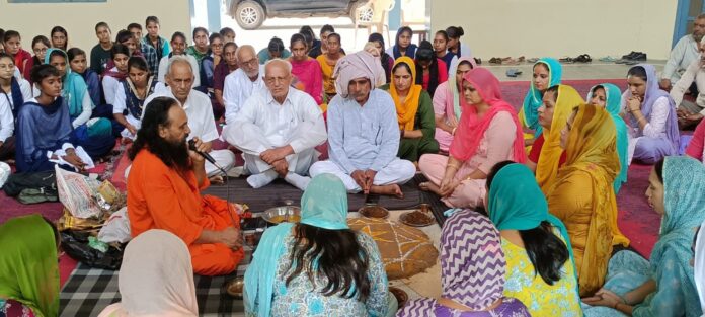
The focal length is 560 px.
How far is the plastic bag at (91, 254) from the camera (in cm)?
300.9
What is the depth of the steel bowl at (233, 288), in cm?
268.6
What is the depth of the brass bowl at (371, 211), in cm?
356.2
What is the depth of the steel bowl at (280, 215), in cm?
343.6
